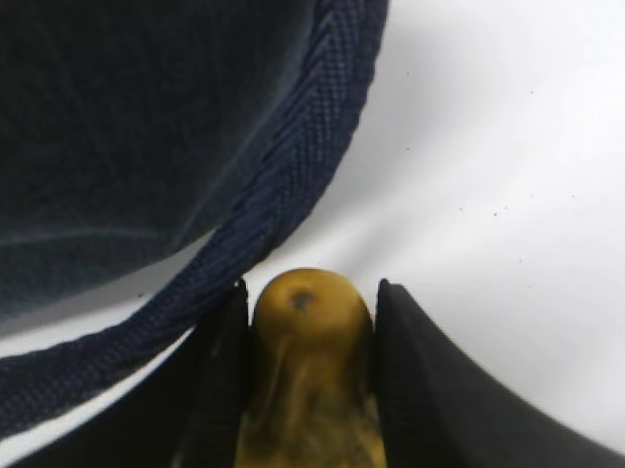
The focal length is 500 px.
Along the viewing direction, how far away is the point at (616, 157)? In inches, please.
around 9.0 inches
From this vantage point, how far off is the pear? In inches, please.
around 4.1 inches
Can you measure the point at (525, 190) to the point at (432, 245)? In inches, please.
around 2.1 inches
